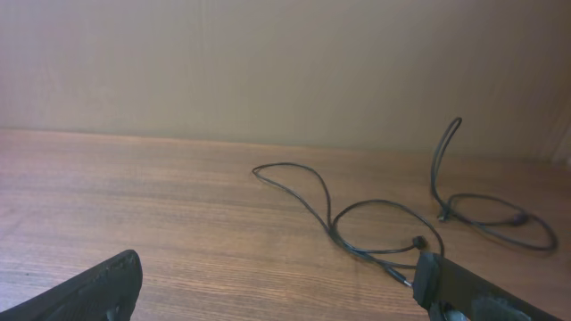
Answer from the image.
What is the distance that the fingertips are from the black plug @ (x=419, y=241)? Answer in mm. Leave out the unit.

324

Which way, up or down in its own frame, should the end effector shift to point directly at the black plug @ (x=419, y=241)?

down

